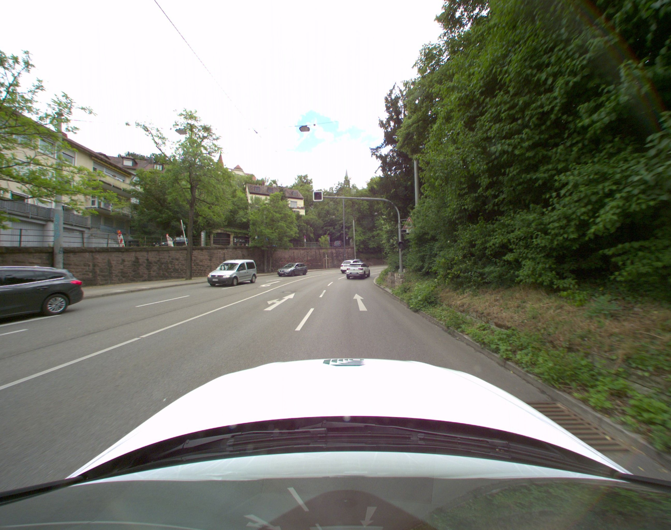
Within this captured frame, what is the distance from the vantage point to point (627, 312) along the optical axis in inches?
135

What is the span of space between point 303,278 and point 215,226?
62.4 feet

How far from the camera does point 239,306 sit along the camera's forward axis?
30.9ft

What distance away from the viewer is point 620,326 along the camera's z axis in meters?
3.12

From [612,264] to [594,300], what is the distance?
55 cm

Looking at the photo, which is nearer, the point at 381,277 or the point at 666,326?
the point at 666,326

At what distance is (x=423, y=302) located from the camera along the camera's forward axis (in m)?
8.06

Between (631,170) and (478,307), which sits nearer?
(631,170)

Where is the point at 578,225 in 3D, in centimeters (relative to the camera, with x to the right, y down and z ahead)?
(375, -59, 396)

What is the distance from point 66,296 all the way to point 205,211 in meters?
15.4

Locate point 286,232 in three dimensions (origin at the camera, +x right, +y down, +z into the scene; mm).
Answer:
(-7000, -4017, 32685)

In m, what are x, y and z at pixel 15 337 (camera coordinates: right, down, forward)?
(-7.00, 1.56, 5.41)

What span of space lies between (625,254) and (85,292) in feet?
44.0

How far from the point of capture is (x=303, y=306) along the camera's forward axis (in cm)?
952

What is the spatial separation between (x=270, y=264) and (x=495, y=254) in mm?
29141

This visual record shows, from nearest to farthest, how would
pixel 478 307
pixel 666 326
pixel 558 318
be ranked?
pixel 666 326 → pixel 558 318 → pixel 478 307

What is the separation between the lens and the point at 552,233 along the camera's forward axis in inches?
170

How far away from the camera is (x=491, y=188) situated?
598cm

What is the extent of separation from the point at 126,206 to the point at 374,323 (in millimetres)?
33134

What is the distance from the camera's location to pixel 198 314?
7.81 m

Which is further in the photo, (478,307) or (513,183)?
(478,307)

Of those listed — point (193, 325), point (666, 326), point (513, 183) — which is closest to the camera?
point (666, 326)

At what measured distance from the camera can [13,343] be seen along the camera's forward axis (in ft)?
16.2
